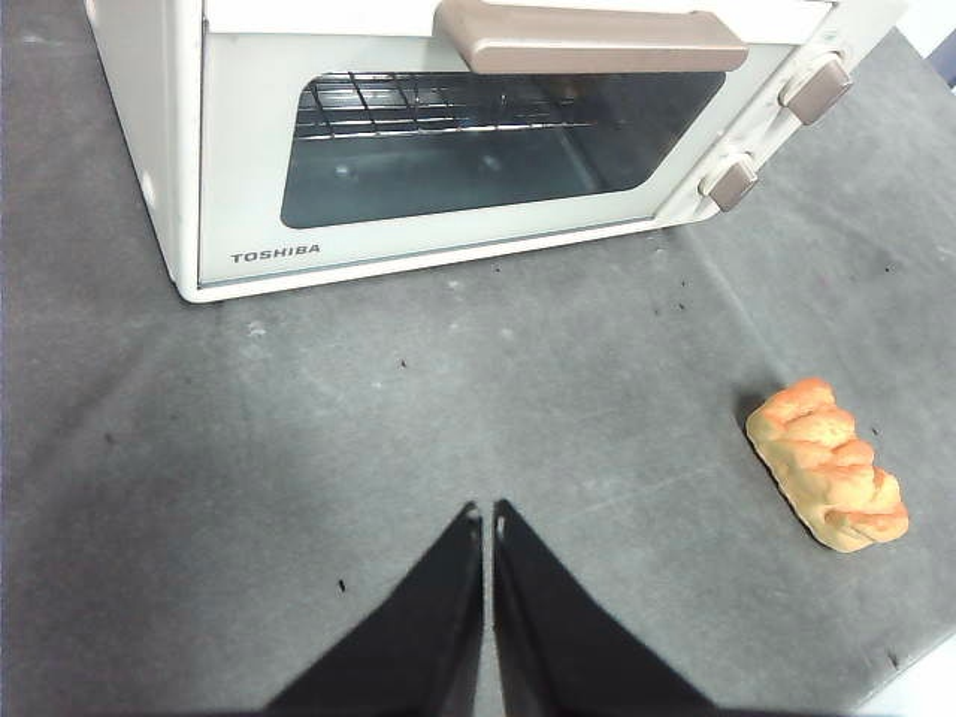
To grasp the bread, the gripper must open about 6 cm.
